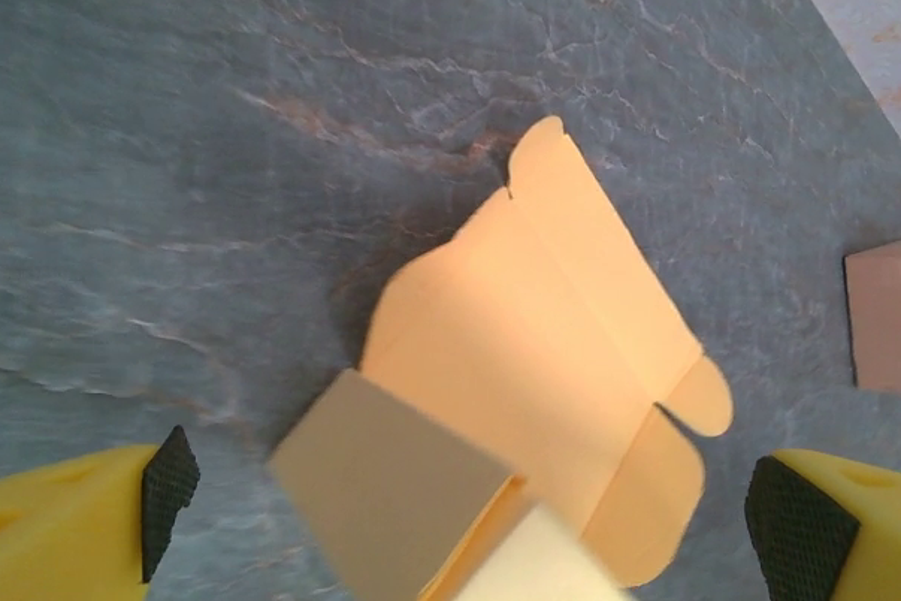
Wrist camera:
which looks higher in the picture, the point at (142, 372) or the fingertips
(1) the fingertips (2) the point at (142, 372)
(2) the point at (142, 372)
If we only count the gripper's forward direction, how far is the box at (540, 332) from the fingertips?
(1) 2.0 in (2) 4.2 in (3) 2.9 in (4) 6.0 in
(4) 6.0 in
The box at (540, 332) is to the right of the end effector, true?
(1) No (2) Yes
(2) Yes
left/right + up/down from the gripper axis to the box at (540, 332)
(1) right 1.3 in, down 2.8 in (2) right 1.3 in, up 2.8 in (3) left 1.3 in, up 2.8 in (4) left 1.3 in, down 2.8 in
(1) right 1.3 in, down 2.8 in
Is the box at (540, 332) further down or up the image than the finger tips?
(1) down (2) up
(2) up
